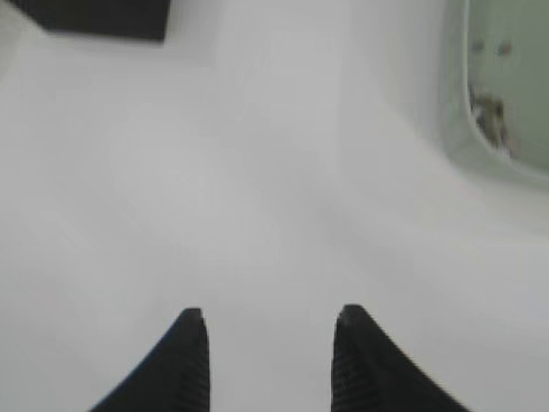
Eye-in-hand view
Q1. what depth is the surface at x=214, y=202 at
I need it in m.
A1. Around 0.304 m.

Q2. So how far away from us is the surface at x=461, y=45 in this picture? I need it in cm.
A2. Around 29.4 cm.

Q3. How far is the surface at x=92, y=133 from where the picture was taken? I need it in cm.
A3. Around 31.1 cm.

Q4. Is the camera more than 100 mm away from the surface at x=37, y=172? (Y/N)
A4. Y.

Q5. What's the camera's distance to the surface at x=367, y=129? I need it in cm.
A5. Around 30.1 cm.

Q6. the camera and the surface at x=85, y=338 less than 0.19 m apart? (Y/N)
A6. N.

